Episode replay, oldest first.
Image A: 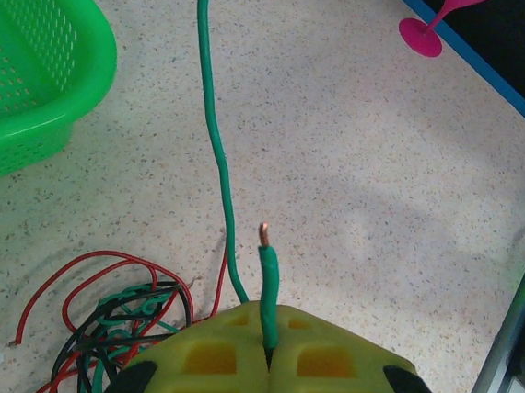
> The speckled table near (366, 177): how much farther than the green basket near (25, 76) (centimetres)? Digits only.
8.3
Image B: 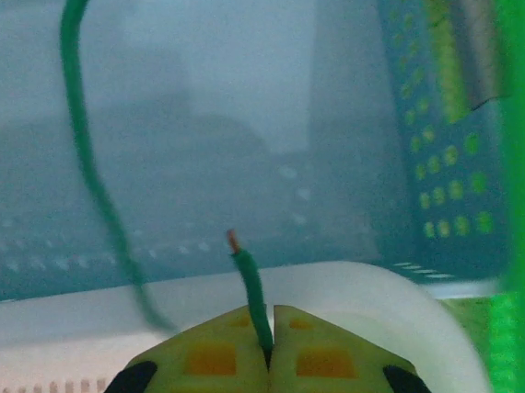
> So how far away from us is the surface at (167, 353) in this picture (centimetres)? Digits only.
6.8
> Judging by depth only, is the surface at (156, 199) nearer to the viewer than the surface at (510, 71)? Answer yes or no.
no
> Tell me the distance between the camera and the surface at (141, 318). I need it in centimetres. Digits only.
10.1
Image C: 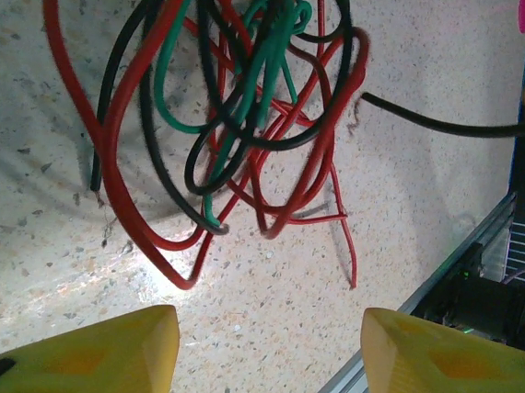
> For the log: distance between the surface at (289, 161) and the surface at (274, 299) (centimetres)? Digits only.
7.9
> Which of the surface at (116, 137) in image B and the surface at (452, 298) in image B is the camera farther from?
surface at (116, 137) in image B
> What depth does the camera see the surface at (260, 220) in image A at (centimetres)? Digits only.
31.6
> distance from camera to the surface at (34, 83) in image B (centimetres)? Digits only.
23.6
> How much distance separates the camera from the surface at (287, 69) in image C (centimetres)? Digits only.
17.5
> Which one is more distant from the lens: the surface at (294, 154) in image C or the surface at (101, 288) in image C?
surface at (294, 154) in image C
